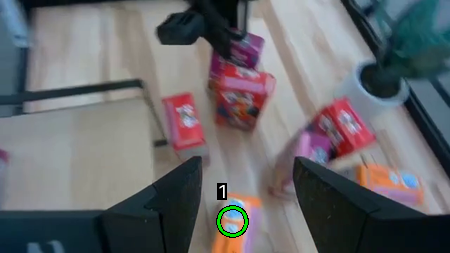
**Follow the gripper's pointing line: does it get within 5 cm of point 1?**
No

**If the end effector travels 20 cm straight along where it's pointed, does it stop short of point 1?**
No

